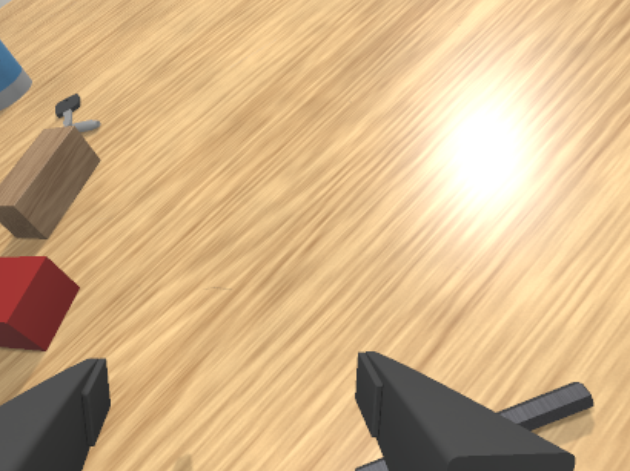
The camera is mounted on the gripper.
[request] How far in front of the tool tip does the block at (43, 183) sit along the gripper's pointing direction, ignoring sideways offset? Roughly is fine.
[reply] Approx. 19 centimeters.
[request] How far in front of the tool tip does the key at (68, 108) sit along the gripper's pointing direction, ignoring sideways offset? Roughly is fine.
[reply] Approx. 32 centimeters.
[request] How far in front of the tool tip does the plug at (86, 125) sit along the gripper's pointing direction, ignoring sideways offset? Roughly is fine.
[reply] Approx. 27 centimeters.
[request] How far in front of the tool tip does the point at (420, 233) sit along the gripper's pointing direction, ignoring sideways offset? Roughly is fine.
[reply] Approx. 7 centimeters.
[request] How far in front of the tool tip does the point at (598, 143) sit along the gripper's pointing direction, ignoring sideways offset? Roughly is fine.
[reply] Approx. 8 centimeters.
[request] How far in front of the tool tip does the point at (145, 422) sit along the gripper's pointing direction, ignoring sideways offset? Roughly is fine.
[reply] Approx. 5 centimeters.
